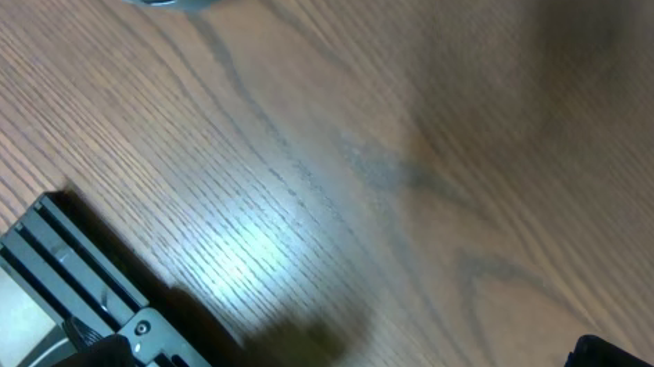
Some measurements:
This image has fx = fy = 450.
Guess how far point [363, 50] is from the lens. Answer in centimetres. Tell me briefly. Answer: Point [363, 50] lies at roughly 31.4 centimetres from the camera.
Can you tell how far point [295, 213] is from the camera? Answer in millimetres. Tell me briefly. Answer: The depth of point [295, 213] is 321 millimetres.
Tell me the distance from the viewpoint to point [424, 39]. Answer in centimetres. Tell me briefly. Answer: Point [424, 39] sits 31.0 centimetres from the camera.
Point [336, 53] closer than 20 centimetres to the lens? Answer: no
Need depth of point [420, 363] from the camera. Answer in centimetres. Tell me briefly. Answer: The z-distance from the camera to point [420, 363] is 31.5 centimetres.
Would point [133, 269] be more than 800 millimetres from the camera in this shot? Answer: no
